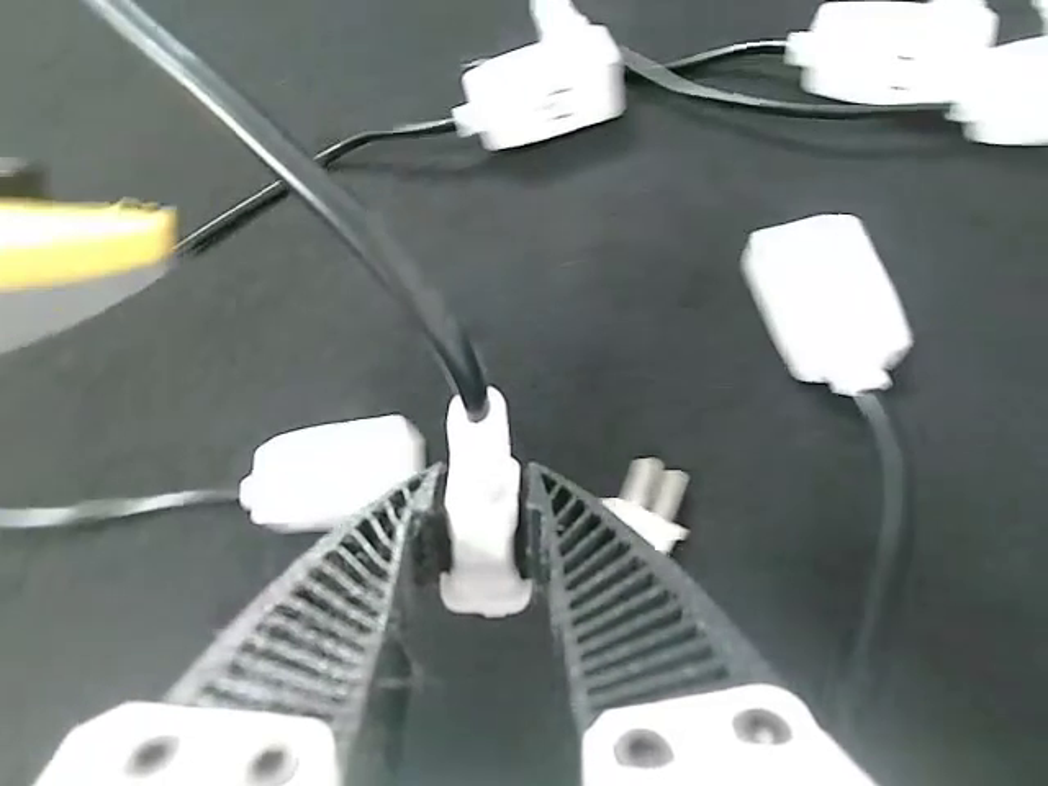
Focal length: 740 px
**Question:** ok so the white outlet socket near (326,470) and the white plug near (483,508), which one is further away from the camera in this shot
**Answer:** The white outlet socket.

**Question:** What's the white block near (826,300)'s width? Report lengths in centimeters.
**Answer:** About 4.0 centimeters.

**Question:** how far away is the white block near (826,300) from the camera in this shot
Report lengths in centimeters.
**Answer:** About 22.8 centimeters.

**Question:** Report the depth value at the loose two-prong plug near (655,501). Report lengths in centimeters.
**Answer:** About 22.4 centimeters.

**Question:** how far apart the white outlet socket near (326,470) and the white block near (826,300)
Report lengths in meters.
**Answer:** About 0.163 meters.

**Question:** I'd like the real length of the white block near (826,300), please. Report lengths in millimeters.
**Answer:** About 61 millimeters.

